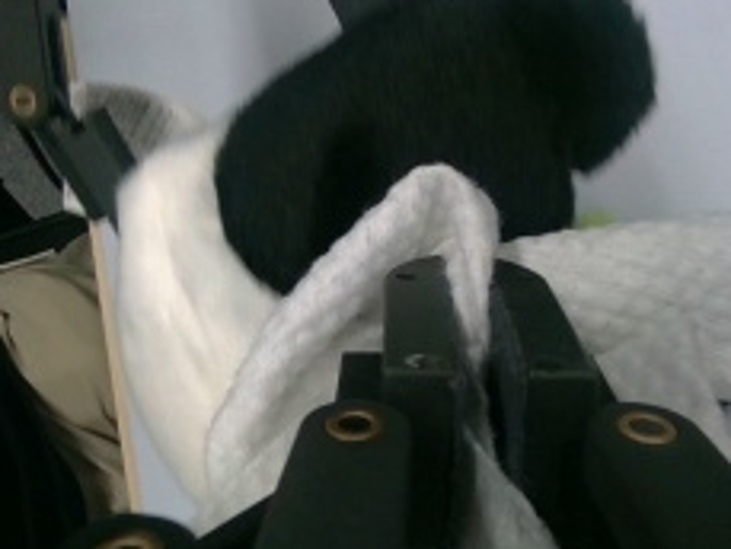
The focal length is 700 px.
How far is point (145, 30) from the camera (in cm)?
33.6
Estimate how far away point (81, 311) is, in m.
0.39
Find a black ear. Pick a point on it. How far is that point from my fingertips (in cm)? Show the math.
Where the fingertips would meet: at (443, 315), depth: about 11.2 cm
Black ear: at (489, 81), depth: about 12.8 cm
Forward = object depth - fingertip depth = 12.8 - 11.2 = 1.6 cm
Right of the fingertips: about 1.0 cm
Down from the fingertips: about -4.2 cm
Total distance = sqrt(forward^2 + right^2 + down^2) = sqrt(1.6^2 + 1.0^2 + (-4.2)^2) = 4.6 cm
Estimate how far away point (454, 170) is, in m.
0.13
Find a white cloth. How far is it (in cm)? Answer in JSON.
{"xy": [684, 292], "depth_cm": 12.7}
